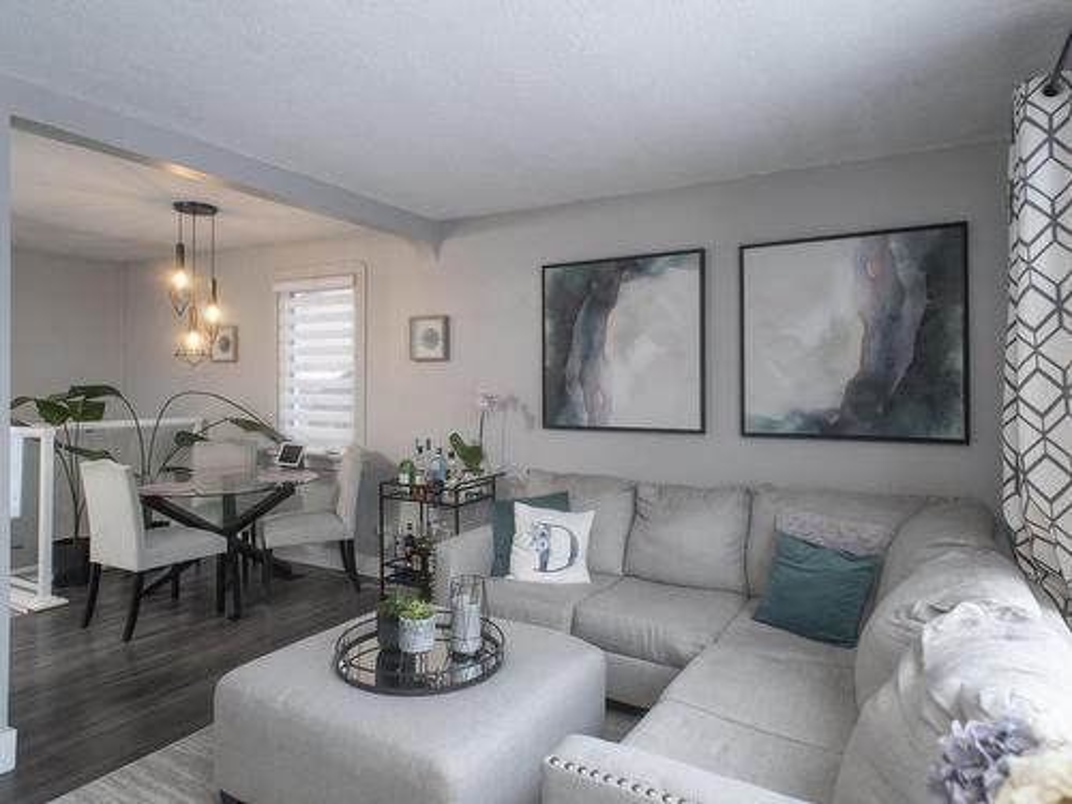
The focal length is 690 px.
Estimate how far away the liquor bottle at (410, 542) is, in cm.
423.6
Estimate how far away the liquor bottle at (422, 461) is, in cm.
444.9
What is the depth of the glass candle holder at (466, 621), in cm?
223.8
